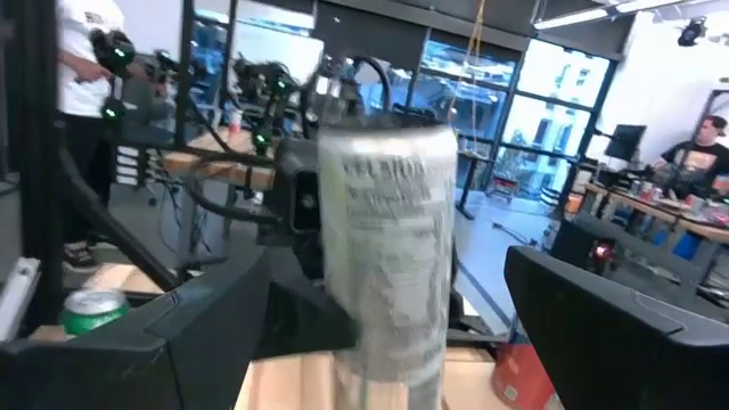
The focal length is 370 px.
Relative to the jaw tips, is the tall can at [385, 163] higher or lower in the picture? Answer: higher
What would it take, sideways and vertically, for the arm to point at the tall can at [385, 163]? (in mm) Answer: left: 2 / up: 21
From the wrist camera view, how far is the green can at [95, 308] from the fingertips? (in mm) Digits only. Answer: 450
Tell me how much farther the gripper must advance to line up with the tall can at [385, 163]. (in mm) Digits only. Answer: 35
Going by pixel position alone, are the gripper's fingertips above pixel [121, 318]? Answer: yes
